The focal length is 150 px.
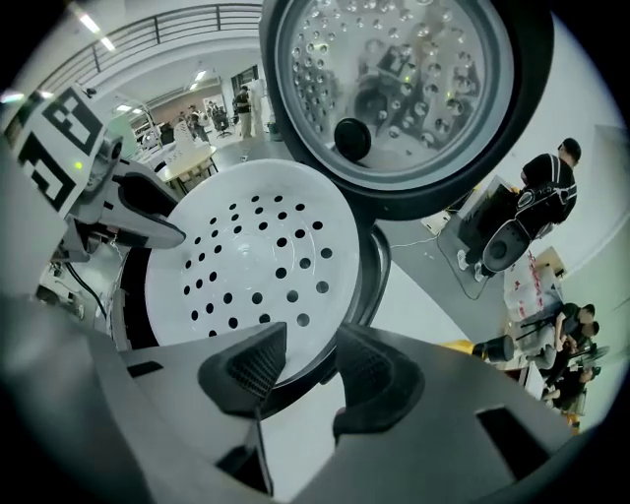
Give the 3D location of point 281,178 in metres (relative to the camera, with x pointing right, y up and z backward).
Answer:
(-0.034, 0.077, -0.153)

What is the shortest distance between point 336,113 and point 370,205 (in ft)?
0.360

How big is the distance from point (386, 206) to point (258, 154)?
3.211 m

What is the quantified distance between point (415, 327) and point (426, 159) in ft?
1.123

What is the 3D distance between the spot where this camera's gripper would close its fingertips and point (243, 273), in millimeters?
79

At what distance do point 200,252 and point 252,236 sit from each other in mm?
70

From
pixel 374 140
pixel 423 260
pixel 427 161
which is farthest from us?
pixel 423 260

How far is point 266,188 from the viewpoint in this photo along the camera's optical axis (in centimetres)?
16.1

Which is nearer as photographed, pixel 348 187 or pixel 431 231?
pixel 348 187

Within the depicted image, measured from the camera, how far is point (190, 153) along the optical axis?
872 mm

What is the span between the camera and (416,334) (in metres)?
0.266

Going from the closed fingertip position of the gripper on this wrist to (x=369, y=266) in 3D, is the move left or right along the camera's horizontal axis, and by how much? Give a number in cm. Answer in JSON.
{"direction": "right", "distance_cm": 6.9}

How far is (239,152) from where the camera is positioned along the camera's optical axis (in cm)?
269.1

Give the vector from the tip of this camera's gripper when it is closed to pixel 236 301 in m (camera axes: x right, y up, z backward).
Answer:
(-0.069, 0.000, -0.029)

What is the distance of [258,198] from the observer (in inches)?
6.60

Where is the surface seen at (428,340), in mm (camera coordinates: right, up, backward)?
(266, -210, -257)

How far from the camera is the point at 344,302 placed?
0.102 m

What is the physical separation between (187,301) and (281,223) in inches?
5.50

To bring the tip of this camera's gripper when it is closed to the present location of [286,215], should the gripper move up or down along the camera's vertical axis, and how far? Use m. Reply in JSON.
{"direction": "up", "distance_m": 0.089}

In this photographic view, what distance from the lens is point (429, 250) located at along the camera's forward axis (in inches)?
51.12

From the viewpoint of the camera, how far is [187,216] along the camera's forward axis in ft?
0.523

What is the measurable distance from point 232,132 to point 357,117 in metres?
6.275

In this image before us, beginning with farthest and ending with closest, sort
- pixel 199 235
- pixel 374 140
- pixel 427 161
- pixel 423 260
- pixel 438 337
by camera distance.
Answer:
1. pixel 423 260
2. pixel 438 337
3. pixel 199 235
4. pixel 374 140
5. pixel 427 161

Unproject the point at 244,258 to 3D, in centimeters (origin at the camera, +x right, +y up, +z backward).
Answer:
(-7.1, -1.0, -14.8)

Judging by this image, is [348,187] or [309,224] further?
[348,187]

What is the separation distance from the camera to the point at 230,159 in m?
2.469

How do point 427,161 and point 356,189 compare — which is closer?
point 427,161
